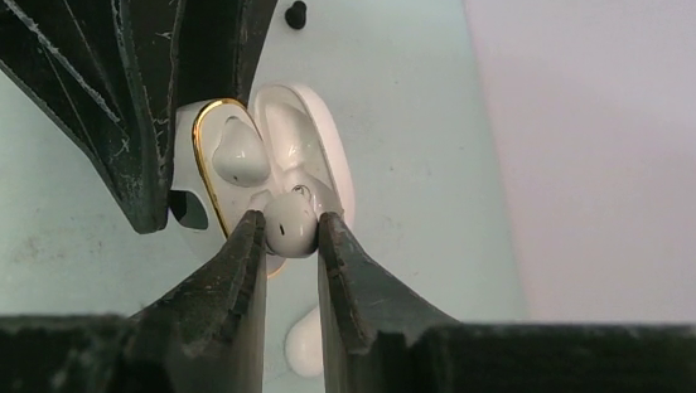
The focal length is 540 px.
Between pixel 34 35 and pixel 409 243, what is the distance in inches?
17.45

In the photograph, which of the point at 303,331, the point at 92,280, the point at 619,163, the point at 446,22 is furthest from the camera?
the point at 446,22

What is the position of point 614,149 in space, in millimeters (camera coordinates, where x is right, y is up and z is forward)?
(306, 56, 655)

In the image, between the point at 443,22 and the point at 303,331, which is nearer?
the point at 303,331

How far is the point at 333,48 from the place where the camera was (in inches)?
19.68

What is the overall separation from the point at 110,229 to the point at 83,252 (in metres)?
0.020

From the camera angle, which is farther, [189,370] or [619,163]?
[619,163]

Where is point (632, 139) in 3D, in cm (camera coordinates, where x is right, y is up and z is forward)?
(32.0, 6.6, 64.2)

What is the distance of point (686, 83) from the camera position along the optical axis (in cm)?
60.7

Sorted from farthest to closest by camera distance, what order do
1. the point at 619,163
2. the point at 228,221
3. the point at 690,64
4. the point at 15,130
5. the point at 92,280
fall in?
1. the point at 619,163
2. the point at 690,64
3. the point at 92,280
4. the point at 15,130
5. the point at 228,221

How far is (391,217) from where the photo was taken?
528mm

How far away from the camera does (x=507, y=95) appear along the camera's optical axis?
0.726 meters

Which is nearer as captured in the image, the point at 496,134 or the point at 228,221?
the point at 228,221

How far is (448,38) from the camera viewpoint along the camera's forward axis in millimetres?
695

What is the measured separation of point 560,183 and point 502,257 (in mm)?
116

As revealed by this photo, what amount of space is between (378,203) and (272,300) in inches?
6.43

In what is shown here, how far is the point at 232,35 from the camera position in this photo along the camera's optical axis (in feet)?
0.466

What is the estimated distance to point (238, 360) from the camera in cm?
8.0

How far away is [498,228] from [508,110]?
0.510ft

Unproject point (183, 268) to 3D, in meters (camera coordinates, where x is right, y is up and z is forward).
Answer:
(-0.104, -0.046, 0.338)

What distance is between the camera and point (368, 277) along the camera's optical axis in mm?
98

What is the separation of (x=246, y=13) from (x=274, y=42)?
31.3 cm

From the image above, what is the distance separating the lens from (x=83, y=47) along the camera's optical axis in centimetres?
12.7
